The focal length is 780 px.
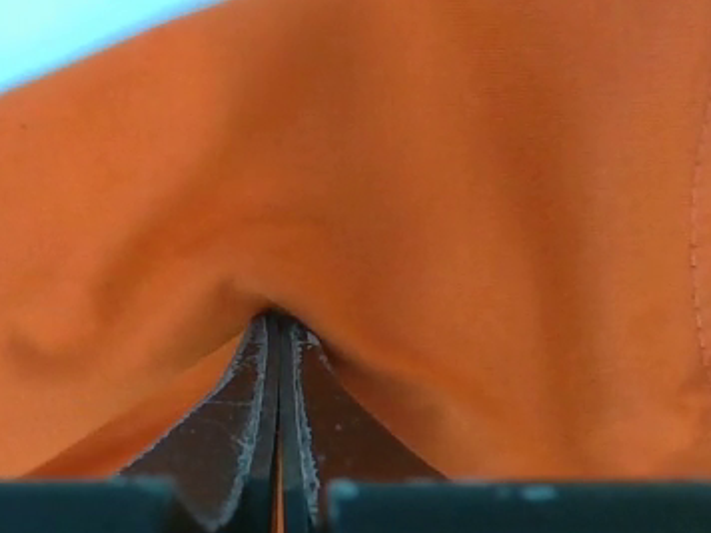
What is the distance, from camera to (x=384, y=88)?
13.9 centimetres

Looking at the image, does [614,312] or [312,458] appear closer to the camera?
[312,458]

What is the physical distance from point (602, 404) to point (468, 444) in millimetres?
25

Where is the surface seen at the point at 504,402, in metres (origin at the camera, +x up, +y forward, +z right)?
(-0.025, 0.149, 0.027)

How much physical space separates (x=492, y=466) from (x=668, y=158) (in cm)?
6.4

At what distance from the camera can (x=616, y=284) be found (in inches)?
5.58

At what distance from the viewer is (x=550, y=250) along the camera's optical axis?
14.3 cm

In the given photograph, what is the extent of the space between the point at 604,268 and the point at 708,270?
0.72 inches

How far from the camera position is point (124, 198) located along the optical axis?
14.5cm

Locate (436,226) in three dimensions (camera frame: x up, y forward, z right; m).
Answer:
(0.007, 0.143, 0.014)

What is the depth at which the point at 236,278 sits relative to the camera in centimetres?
14.8

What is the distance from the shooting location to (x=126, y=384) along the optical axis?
15.3 centimetres

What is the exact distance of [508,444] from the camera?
0.151 metres

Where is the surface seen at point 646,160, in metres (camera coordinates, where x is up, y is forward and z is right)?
(0.018, 0.136, 0.049)

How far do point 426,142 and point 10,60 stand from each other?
81mm

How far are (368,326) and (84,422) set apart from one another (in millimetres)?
61

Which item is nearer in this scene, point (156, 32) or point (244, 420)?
point (244, 420)

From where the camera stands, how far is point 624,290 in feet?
0.466

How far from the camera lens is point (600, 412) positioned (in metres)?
0.148

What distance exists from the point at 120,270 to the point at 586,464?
0.095 m
